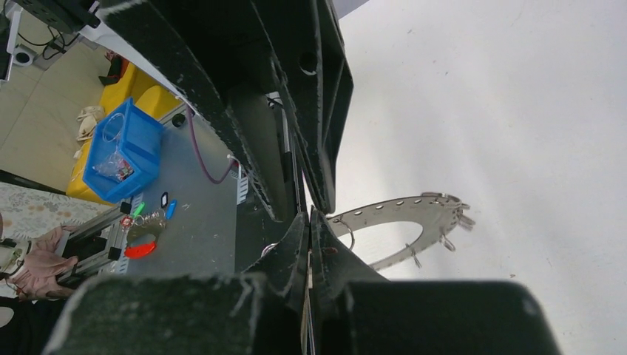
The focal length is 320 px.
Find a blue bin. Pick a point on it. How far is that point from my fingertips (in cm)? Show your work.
Where the fingertips would meet: at (311, 218), depth: about 14.9 cm
Blue bin: at (131, 131), depth: about 80.9 cm
Ahead = object depth - fingertip depth = 80.9 - 14.9 = 66.0 cm
Right of the fingertips: about -46.3 cm
Down from the fingertips: about -14.3 cm
Total distance = sqrt(ahead^2 + right^2 + down^2) = sqrt(66.0^2 + (-46.3)^2 + (-14.3)^2) = 81.9 cm
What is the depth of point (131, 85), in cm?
261.1
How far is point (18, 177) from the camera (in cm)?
214.5
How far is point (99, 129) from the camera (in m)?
0.886
